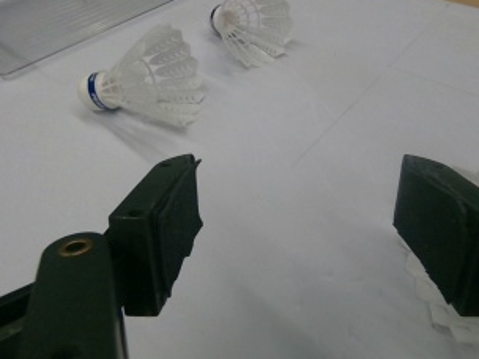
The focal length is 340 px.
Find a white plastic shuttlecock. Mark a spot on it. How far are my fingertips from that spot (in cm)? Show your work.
Where the fingertips would meet: pixel (297, 196), depth ≈ 11.2 cm
White plastic shuttlecock: pixel (148, 85), depth ≈ 21.9 cm
Forward = object depth − fingertip depth = 21.9 − 11.2 = 10.7 cm
Right of the fingertips ≈ -8.6 cm
Down from the fingertips ≈ -6.3 cm
Straight-line distance = √(forward² + right² + down²) = √(10.7² + (-8.6)² + (-6.3)²) = 15.1 cm
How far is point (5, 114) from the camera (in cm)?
24.3
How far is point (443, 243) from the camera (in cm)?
8.2
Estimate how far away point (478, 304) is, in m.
0.07
